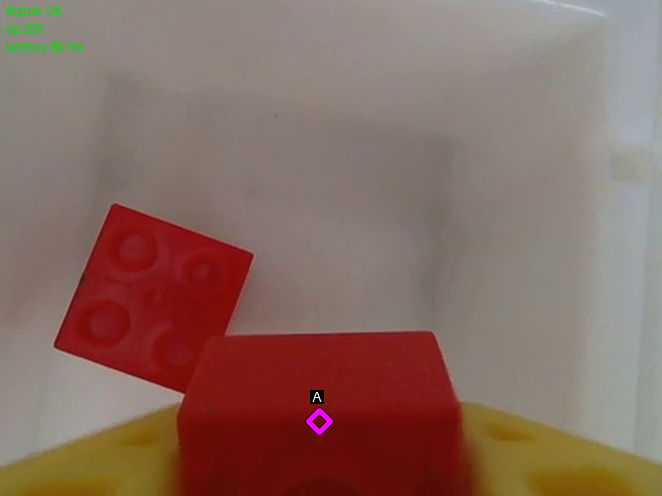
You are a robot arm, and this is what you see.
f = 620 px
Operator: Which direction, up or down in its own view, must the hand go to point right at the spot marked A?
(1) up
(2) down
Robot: 1
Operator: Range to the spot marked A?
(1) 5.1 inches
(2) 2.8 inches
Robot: 2
